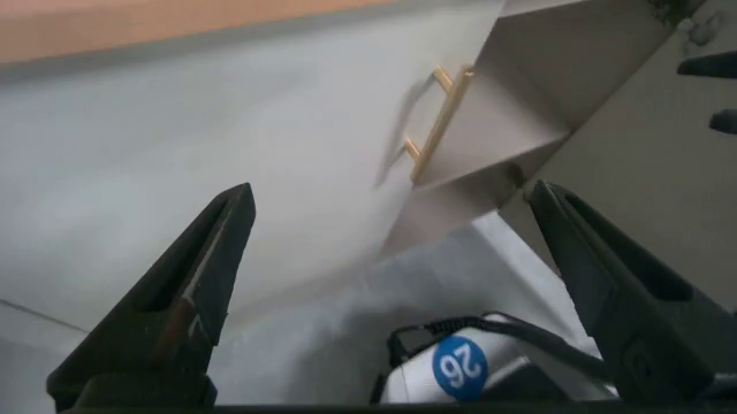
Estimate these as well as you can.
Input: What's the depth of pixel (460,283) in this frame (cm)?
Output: 94.2
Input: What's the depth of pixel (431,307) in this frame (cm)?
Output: 90.1
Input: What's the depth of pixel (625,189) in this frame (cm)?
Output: 65.6
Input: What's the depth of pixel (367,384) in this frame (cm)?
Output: 79.4
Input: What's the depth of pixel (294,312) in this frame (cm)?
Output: 82.4
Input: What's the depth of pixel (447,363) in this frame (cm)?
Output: 60.9
